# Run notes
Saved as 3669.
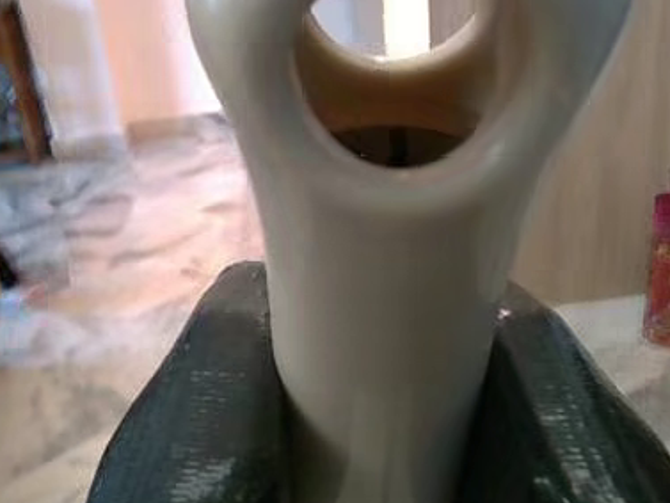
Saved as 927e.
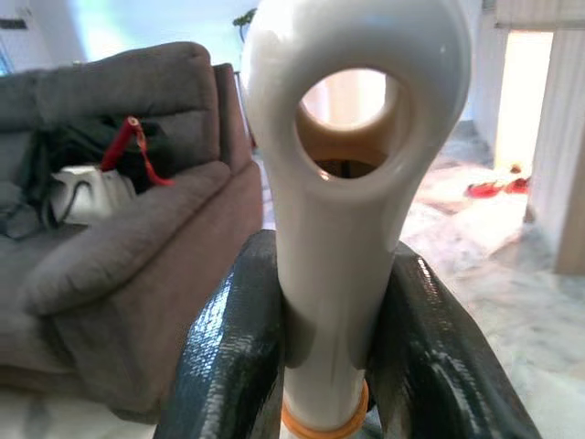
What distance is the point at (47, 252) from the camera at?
about 1003 mm
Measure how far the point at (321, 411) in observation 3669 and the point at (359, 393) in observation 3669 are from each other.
about 5 mm
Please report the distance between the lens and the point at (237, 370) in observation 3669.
about 68 mm
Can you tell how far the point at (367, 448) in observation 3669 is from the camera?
about 69 mm
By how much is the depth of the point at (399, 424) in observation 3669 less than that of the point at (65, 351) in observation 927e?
831 mm
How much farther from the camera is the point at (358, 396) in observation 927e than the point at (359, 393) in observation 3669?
25 mm
